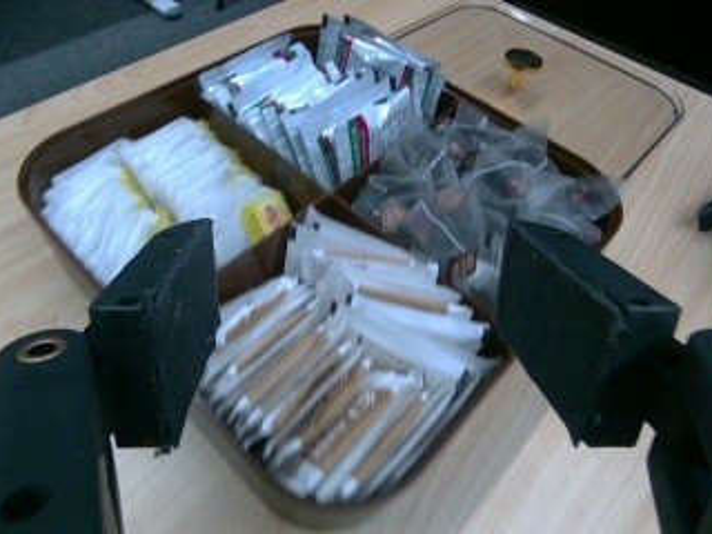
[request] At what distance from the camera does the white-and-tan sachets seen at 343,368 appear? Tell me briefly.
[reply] Measured from the camera, the white-and-tan sachets seen at 343,368 is 20.9 cm away.
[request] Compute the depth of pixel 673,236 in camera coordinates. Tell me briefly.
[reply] Pixel 673,236 sits 35.7 cm from the camera.
